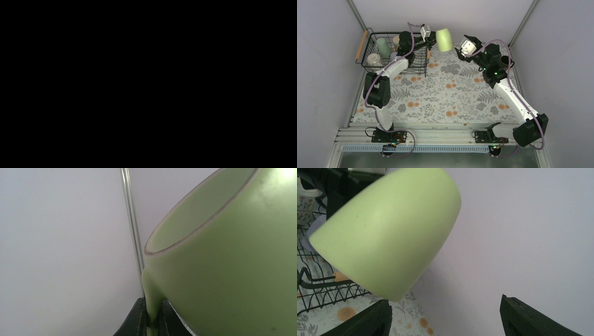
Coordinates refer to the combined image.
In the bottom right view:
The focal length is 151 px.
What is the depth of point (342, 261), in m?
0.09
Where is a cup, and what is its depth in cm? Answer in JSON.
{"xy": [388, 234], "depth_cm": 9.3}
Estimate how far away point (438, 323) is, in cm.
58.1
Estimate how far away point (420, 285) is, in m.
0.62
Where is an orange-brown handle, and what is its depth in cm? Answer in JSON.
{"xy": [339, 277], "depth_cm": 27.4}
